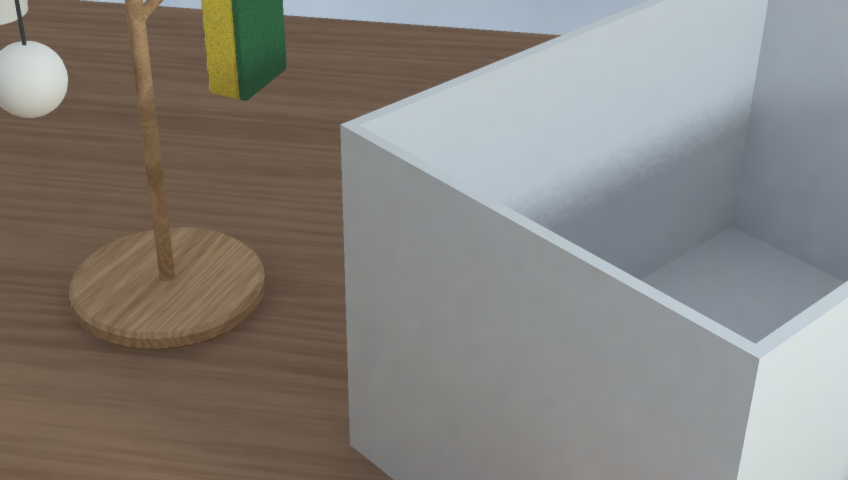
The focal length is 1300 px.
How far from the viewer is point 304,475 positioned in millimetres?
769

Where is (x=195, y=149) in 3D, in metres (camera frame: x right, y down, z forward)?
(-0.193, -0.076, 1.097)

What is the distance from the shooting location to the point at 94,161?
1.08m

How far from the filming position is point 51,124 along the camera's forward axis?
44.57 inches

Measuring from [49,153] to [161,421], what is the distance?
0.37 m

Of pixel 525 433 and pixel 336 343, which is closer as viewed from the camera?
pixel 525 433

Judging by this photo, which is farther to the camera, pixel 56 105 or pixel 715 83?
pixel 715 83

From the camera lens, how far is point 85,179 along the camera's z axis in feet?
3.46

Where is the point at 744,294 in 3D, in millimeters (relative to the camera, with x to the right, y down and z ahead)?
(227, 39, 922)

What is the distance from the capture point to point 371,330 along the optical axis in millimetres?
723

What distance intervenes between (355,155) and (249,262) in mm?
281

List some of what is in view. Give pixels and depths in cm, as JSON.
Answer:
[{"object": "ball", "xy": [31, 79], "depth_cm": 71.0}]

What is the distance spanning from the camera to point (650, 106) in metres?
0.85

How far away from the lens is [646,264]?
93.2 cm

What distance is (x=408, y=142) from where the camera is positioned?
2.305 ft

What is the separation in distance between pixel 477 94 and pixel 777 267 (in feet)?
1.10

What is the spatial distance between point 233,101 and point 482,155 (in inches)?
18.67
